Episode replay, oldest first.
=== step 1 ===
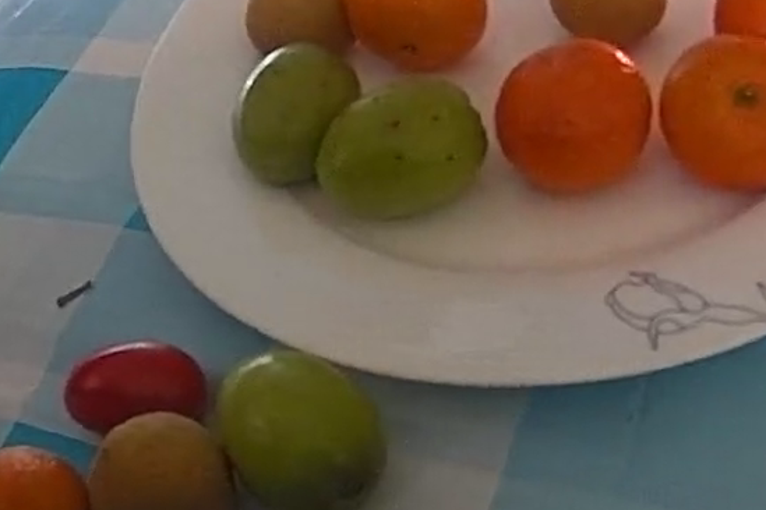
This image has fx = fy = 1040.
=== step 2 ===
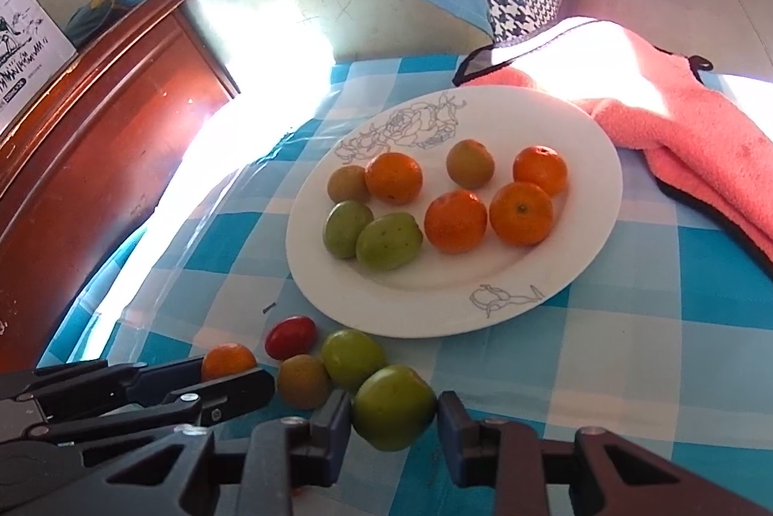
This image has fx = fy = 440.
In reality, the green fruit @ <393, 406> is three centimetres wide.
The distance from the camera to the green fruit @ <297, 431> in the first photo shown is nineteen centimetres.
